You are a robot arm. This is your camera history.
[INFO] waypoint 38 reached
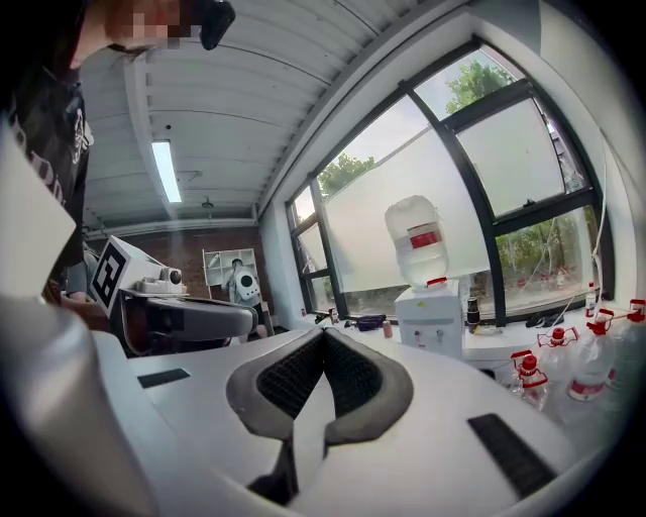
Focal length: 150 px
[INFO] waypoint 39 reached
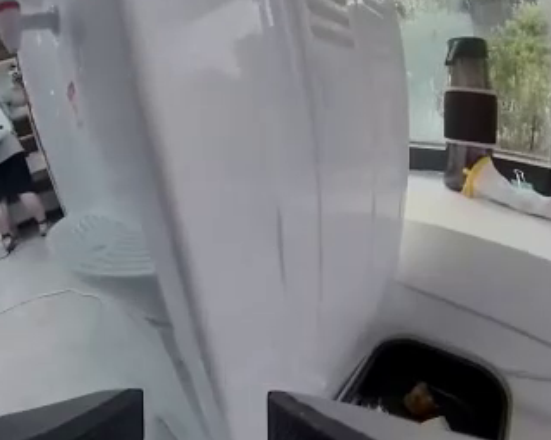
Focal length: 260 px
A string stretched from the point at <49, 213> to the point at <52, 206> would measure 10 cm.
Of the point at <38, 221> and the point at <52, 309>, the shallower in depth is the point at <52, 309>.
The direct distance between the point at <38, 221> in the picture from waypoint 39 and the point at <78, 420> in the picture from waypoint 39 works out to 266 cm.
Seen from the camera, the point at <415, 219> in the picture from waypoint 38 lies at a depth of 67 cm.
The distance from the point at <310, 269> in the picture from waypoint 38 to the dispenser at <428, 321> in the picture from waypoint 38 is 216 cm.
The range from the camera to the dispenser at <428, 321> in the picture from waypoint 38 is 60 cm.
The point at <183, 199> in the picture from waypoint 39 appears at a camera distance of 9 cm.
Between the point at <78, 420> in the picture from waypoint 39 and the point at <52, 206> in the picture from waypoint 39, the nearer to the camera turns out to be the point at <78, 420> in the picture from waypoint 39.
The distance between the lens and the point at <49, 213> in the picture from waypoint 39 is 191 cm.
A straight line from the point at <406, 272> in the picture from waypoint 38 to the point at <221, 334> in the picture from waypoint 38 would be 80 cm long.
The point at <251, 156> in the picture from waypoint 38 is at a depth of 192 cm.
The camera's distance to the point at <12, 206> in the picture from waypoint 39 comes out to 163 cm.
